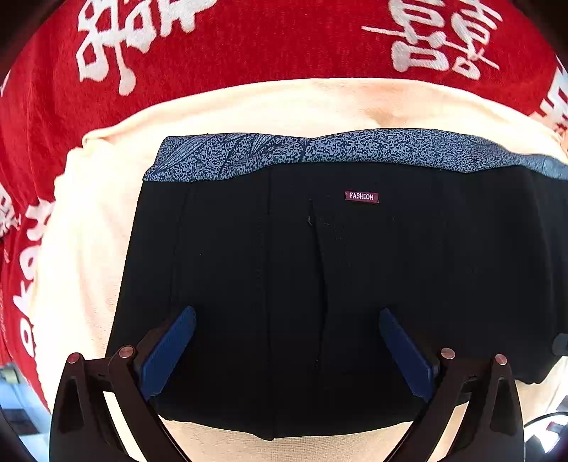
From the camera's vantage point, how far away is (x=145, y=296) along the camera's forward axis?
0.123 meters

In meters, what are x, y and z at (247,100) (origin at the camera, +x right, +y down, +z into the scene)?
(-0.043, -0.158, 0.207)

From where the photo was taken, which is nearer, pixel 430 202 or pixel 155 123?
pixel 430 202

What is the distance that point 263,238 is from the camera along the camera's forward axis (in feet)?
0.429

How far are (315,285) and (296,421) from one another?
85 millimetres

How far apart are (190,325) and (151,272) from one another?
0.051m

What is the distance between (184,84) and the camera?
185mm

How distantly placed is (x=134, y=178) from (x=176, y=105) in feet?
0.332

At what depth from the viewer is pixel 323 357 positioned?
10.8cm

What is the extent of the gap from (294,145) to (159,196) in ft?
0.358

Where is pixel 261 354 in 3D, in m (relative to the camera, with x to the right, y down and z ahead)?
(-0.013, 0.063, 0.111)

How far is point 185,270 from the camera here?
128mm

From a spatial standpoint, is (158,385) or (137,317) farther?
(137,317)

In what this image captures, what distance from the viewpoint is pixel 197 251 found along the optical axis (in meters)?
0.131

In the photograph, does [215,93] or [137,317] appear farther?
[215,93]

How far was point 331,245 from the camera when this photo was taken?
0.127 meters

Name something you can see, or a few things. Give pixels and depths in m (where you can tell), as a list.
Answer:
- cream cloth (82, 249)
- blue speckled waistband (355, 148): 0.144 m

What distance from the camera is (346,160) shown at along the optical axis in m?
0.144
